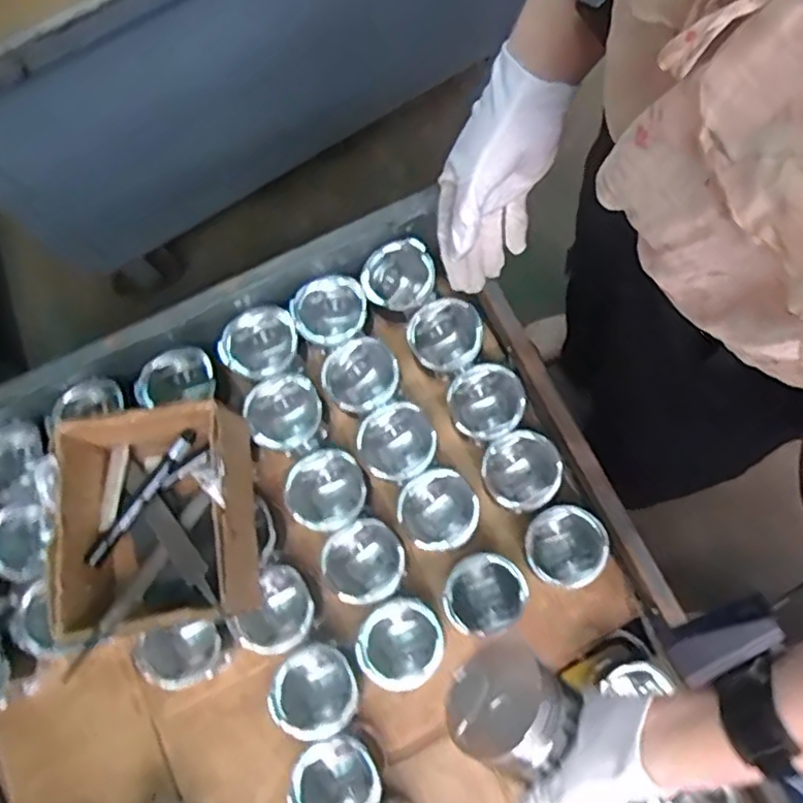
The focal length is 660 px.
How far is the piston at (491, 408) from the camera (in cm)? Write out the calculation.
Opposite edges: (446, 400), (526, 400)
True size ≈ 9.1 cm
Size in the image = 526 - 446 = 80 px
Depth = focal length * true size / size in the image = 660 * 9.1 / 80 = 75.1 cm
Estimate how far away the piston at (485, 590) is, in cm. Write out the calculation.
Opposite edges: (442, 594), (529, 594)
True size ≈ 9.1 cm
Size in the image = 529 - 442 = 87 px
Depth = focal length * true size / size in the image = 660 * 9.1 / 87 = 69.0 cm
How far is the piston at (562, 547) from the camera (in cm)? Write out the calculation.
Opposite edges: (524, 546), (610, 546)
True size ≈ 9.4 cm
Size in the image = 610 - 524 = 86 px
Depth = focal length * true size / size in the image = 660 * 9.4 / 86 = 72.1 cm
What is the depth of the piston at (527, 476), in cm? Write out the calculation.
Opposite edges: (522, 429), (522, 513)
True size ≈ 9.3 cm
Size in the image = 513 - 429 = 84 px
Depth = focal length * true size / size in the image = 660 * 9.3 / 84 = 73.1 cm
